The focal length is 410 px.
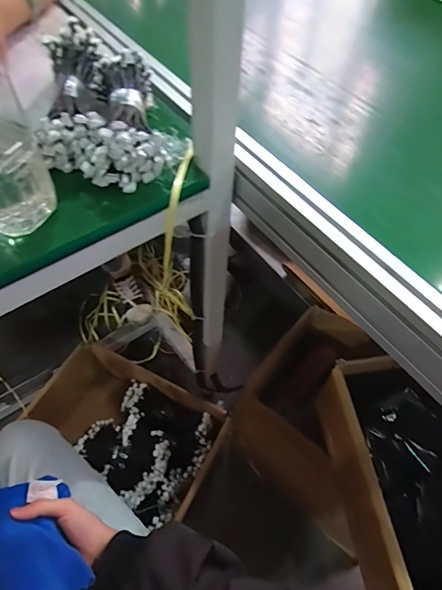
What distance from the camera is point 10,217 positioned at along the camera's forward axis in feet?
1.423

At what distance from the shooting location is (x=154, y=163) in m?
0.465

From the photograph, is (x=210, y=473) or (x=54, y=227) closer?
(x=54, y=227)

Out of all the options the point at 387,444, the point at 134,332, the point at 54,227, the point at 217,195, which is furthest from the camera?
the point at 134,332

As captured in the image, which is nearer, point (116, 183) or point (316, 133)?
point (116, 183)

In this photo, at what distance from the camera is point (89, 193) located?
1.562ft

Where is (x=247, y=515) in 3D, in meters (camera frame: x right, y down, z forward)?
(0.066, 0.544, 1.013)

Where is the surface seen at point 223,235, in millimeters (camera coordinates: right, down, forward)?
(4, -91, 626)

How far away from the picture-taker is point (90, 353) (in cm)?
105.3

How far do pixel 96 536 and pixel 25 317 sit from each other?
0.866 meters

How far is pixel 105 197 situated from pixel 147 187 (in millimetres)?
53

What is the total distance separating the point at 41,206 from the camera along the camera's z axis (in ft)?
1.446

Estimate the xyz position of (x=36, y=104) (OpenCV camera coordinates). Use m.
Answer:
(-0.265, -0.274, 0.591)

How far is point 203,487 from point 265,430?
34.5cm

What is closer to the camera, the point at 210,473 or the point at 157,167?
the point at 157,167

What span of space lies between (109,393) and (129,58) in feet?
2.673

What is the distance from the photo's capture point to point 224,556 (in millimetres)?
408

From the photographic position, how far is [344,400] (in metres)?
0.619

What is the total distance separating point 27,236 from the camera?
446 mm

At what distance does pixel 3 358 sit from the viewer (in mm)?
1125

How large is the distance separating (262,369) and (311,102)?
0.498 m

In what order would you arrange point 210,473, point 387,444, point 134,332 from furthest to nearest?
point 134,332 → point 210,473 → point 387,444

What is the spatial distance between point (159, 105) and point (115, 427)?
30.14 inches
